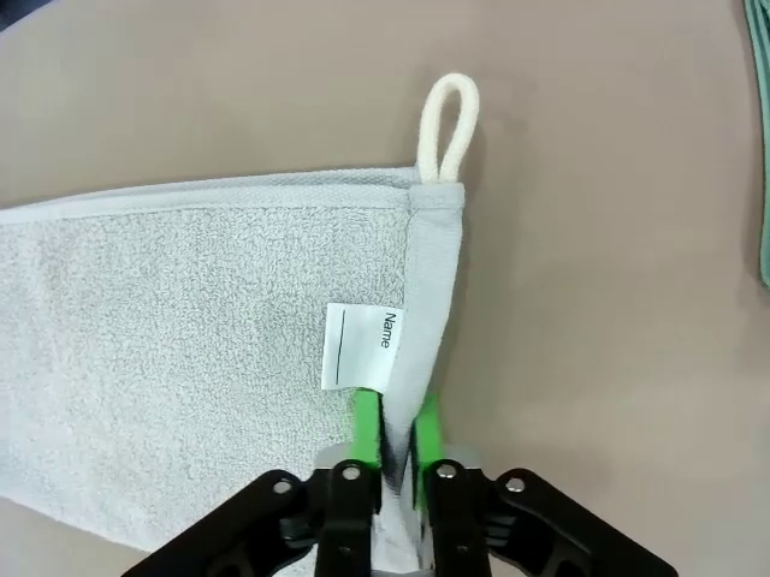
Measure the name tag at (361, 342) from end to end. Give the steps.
Actual span ≈ 3.0 cm
Opposite edges: (358, 389), (365, 306)
Span in the image = √((365 - 358)² + (389 - 306)²) = 83 px
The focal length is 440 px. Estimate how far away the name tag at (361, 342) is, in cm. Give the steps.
Depth = focal length × actual span / span in the image = 440 × 3.0 / 83 = 15.9 cm
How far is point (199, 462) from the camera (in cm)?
16.4
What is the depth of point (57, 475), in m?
0.177
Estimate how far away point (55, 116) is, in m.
0.145
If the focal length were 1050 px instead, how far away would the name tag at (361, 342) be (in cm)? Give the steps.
Depth = focal length × actual span / span in the image = 1050 × 3.0 / 83 = 38.0 cm
